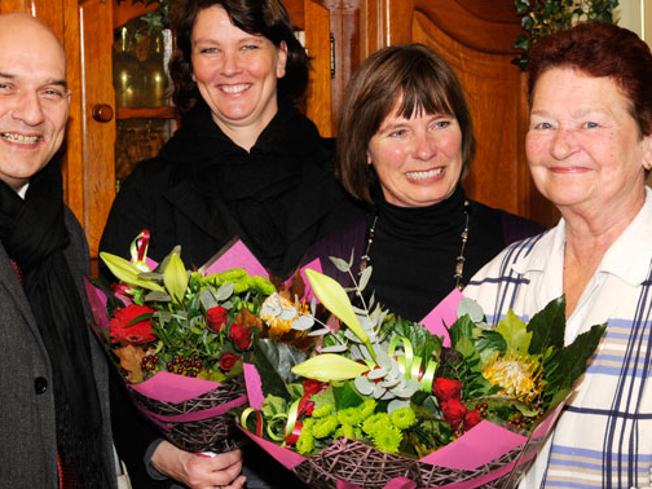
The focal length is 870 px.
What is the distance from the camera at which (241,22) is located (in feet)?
7.79

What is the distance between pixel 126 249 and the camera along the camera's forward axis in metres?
2.29

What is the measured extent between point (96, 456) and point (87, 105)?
1.37 metres

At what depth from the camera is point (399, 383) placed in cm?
128

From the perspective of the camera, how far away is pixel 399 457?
1.24m

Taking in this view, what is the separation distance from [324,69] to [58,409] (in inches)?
72.2

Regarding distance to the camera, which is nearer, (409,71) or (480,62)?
(409,71)

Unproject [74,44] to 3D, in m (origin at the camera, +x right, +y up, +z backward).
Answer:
(-0.82, 0.65, -2.80)

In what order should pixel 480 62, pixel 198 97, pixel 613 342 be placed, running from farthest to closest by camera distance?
pixel 480 62
pixel 198 97
pixel 613 342

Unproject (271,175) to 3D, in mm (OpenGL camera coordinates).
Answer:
(-154, 194, -2436)

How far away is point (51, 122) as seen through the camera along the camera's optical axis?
190cm

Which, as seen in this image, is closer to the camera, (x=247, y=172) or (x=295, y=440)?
(x=295, y=440)

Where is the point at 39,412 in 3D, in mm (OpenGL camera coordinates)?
(-568, -333, -1712)

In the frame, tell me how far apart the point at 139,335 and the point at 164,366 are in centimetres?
8

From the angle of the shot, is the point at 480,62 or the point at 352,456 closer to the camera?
the point at 352,456

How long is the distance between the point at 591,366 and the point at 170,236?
3.86ft

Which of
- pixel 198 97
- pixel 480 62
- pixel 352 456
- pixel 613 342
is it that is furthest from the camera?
pixel 480 62

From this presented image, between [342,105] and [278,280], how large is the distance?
2.51 feet

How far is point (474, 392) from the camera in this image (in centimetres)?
133

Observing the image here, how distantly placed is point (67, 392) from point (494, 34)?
90.1 inches

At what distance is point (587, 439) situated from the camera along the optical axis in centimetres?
158

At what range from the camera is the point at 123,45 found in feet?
9.75

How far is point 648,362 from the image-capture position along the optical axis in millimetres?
1523
